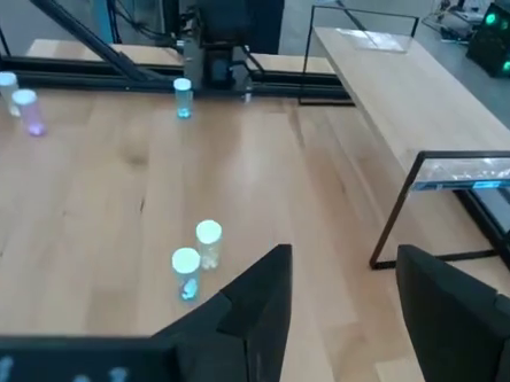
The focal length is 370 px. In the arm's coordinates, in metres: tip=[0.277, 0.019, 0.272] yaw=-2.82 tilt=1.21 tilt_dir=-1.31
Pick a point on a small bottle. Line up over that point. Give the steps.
Small bottle: at (207, 228)
Going straight down, the gripper lands: below the image
Gap right in the image ≈ -0.083 m
Gap up in the image ≈ 0.210 m
Image right, in the arm's axes = (cos(yaw), sin(yaw)) = (cos(-2.82), sin(-2.82)) = (-0.949, -0.316)
Image up, in the arm's axes = (-sin(yaw), cos(yaw)) = (0.316, -0.949)
Move = gap right * image right + gap up * image up = -0.083 * (-0.949, -0.316) + 0.210 * (0.316, -0.949) = (0.145, -0.173) m
Goal = tip + move = (0.277, 0.019) + (0.145, -0.173) = (0.422, -0.154) m
Distance to move = sqrt(0.145^2 + (-0.173)^2) = 0.226 m
Lined up already (within 0.02 m)? 0.226 >= 0.02, so no
